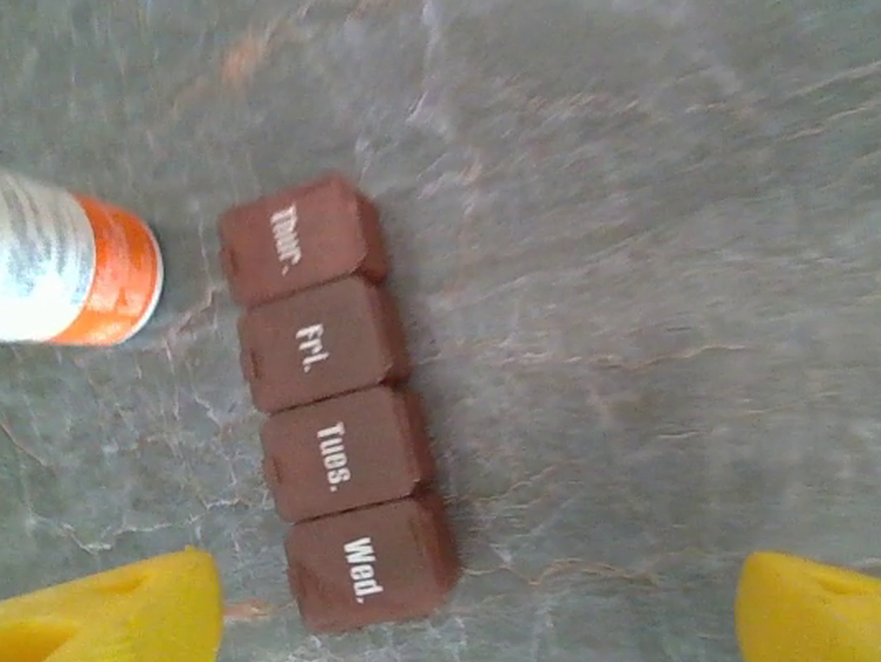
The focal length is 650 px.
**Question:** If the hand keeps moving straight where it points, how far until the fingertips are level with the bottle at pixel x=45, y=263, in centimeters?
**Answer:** 8.3cm in the pointing direction.

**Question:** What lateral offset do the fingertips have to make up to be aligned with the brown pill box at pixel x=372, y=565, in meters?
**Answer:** Close to 0.026m left.

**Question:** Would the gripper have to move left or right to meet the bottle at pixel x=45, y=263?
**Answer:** I'm going with left.

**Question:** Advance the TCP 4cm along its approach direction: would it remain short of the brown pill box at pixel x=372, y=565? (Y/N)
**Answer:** Y

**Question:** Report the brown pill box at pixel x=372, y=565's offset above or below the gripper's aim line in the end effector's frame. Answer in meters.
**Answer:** Shift 0.048m down.

